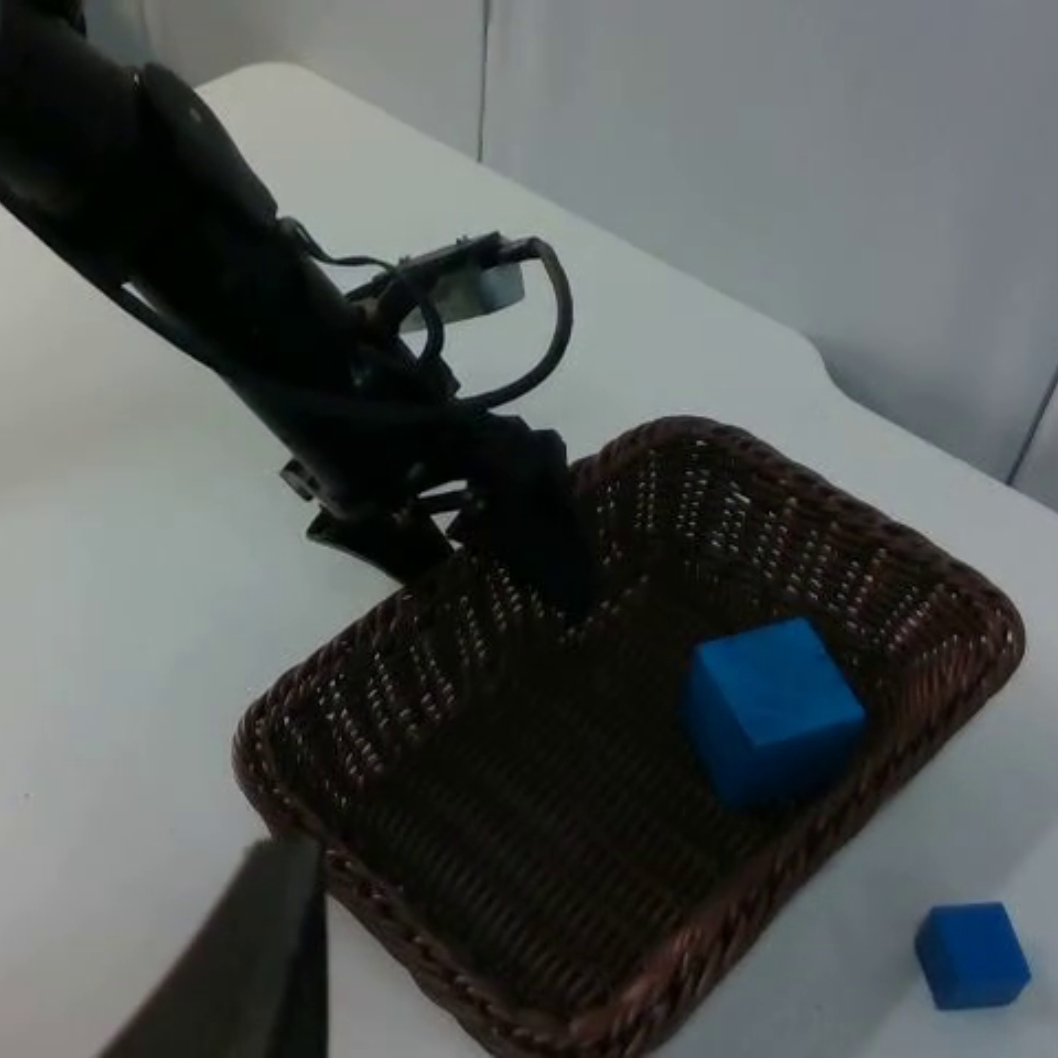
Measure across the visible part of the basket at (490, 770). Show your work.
Actual size ≈ 18.8 cm
Opposite edges: (461, 553), (806, 881)
Size in pixels = sqrt((806 - 461)^2 + (881 - 553)^2) = 476 px
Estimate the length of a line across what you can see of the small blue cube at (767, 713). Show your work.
Actual size ≈ 6.7 cm
Opposite edges: (695, 748), (842, 678)
Size in pixels = sqrt((842 - 695)^2 + (748 - 678)^2) = 163 px
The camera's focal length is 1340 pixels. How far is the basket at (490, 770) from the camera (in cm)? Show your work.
Distance = focal length * actual size / size in pixels = 1340 * 18.8 / 476 = 52.9 cm
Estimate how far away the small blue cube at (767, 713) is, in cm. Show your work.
Distance = focal length * actual size / size in pixels = 1340 * 6.7 / 163 = 55.1 cm
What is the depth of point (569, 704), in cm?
59.3
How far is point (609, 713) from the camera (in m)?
0.590
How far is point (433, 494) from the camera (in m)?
0.520
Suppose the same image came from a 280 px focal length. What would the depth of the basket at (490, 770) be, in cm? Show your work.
Distance = focal length * actual size / size in pixels = 280 * 18.8 / 476 = 11.1 cm
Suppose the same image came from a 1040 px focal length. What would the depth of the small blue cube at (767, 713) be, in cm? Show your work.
Distance = focal length * actual size / size in pixels = 1040 * 6.7 / 163 = 42.7 cm
